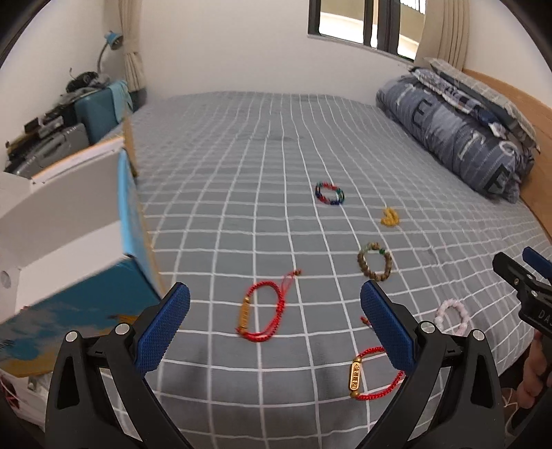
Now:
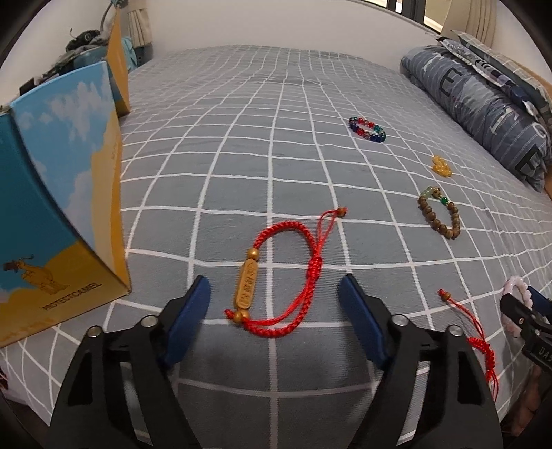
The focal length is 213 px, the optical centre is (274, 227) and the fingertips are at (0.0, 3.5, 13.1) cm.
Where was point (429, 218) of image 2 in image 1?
[363, 269]
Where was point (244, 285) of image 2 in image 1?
[243, 316]
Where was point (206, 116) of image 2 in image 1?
[206, 192]
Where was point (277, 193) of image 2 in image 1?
[258, 262]
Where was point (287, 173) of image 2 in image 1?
[265, 246]
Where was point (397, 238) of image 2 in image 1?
[335, 286]
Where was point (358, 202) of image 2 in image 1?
[310, 264]
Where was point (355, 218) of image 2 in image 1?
[307, 275]
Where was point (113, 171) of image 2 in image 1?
[145, 241]
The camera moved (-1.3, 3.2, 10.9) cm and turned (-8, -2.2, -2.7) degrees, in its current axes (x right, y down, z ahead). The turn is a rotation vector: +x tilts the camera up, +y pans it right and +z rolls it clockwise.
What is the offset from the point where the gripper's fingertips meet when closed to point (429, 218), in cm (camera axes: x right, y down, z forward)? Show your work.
Same point in image 1: (363, 269)
Lens distortion: too large to triangulate
Depth: about 15.2 cm
Right of the camera: about 13.8 cm
Down from the camera: about -0.8 cm
From the fingertips = (right, down, depth) - fingertips = (13.8, -0.8, 15.2) - (0.0, 3.5, 13.1) = (13.8, -4.3, 2.1) cm
Between the fingers? no
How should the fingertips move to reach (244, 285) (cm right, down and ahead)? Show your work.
Same point in image 1: (243, 316)
Lens distortion: small
Corrected for the turn = (243, 316) rotated by (8, 2.2, 2.7) degrees = (249, 281)
Shift in x = 249 - 244 = 5 px, too small to triangulate
Depth: about 10.7 cm
Right of the camera: about -1.6 cm
Down from the camera: about 3.1 cm
From the fingertips = (right, down, depth) - fingertips = (-1.6, 3.1, 10.7) - (0.0, 3.5, 13.1) = (-1.6, -0.4, -2.4) cm
Between the fingers? maybe
